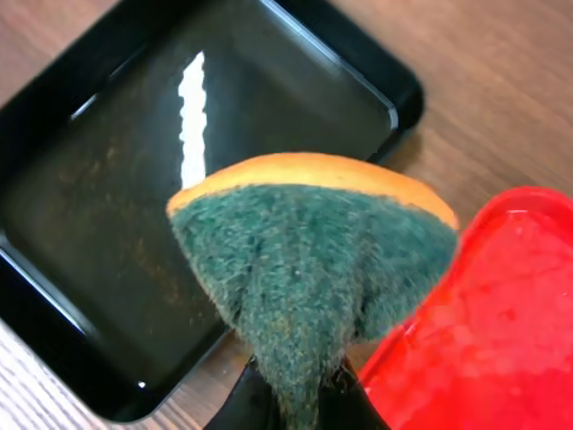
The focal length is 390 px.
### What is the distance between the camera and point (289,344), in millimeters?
About 69 mm.

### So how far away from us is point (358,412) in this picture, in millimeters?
About 59 mm.

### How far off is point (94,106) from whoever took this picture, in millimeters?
About 271 mm.

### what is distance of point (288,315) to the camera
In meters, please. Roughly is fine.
About 0.07 m.

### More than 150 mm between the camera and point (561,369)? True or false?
True.

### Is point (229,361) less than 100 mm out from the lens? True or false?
False.

